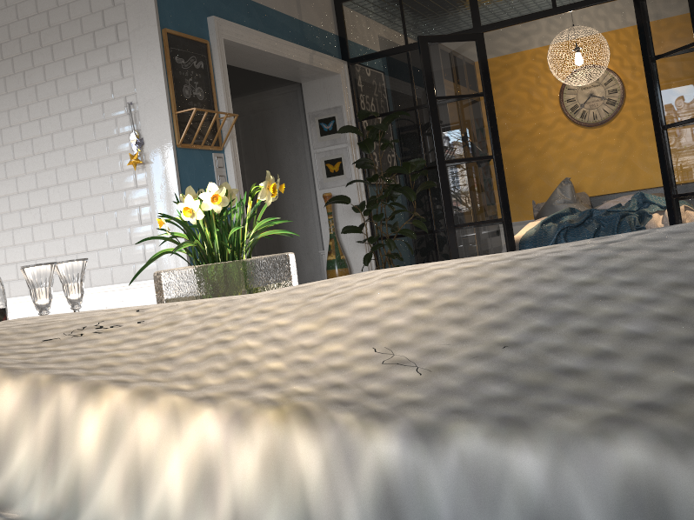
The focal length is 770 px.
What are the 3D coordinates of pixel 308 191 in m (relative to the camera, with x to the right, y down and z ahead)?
(-0.39, -0.69, 7.79)

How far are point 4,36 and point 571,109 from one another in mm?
6224

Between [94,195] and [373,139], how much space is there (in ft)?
8.36

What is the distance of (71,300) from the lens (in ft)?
6.08

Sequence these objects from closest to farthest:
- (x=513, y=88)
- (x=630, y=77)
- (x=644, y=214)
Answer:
(x=644, y=214), (x=630, y=77), (x=513, y=88)

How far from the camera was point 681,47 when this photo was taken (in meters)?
5.78

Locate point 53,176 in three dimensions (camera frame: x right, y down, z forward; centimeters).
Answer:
(-201, -57, 521)

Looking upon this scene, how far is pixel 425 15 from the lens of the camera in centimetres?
689

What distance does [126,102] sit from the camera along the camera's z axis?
4902 millimetres

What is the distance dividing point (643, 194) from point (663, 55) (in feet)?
5.17

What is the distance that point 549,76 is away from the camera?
905cm

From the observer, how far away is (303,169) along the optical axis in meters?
7.79

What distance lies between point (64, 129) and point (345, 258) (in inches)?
112

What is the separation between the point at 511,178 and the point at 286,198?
3.02 metres

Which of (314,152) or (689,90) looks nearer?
(689,90)

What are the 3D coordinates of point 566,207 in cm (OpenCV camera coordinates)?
(232, -56, 813)

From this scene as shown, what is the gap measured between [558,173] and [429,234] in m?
2.81

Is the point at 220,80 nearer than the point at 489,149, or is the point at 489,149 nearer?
the point at 220,80

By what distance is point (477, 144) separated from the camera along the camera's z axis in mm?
6636

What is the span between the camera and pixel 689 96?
580 cm

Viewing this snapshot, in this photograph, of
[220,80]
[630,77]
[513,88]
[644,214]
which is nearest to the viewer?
[220,80]

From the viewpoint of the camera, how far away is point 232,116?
5.38 meters
